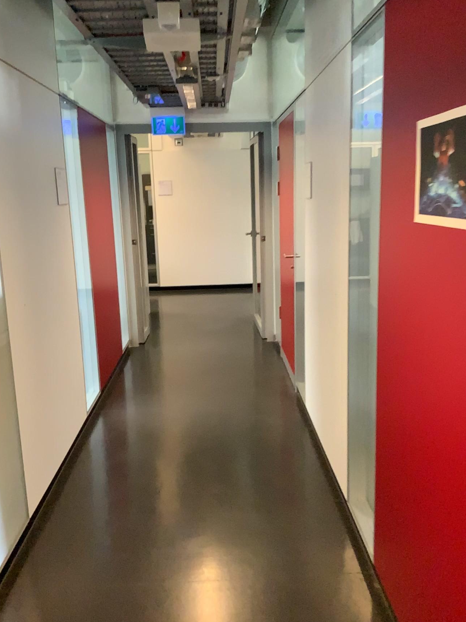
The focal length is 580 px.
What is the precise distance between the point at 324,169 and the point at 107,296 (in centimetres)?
239

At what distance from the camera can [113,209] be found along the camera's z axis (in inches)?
191

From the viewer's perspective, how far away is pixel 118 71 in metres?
4.03

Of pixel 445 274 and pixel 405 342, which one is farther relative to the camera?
pixel 405 342

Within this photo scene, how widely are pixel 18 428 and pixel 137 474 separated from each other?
92 centimetres

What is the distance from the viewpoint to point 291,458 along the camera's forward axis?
3.41 meters

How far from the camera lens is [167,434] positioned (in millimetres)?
3791

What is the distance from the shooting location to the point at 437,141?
151 cm

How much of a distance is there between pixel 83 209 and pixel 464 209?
316cm

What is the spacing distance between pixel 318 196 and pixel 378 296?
1127mm

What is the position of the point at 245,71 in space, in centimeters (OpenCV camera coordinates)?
(10, -189, 453)

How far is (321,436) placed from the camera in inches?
121

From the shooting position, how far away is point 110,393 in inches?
179

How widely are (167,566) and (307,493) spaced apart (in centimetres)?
88

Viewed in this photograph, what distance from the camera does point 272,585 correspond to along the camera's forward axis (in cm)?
232

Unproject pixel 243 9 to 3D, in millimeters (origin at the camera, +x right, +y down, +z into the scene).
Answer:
(45, -1339, 2543)

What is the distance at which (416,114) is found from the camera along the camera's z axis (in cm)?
160

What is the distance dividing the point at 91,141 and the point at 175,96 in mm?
853

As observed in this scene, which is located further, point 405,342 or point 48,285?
point 48,285

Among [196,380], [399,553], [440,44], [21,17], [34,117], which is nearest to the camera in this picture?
[440,44]

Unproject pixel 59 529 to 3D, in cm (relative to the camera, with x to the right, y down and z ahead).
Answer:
(-82, 103, 276)

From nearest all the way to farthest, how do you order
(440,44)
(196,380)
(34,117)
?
(440,44) < (34,117) < (196,380)

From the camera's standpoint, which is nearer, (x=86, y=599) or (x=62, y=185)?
(x=86, y=599)
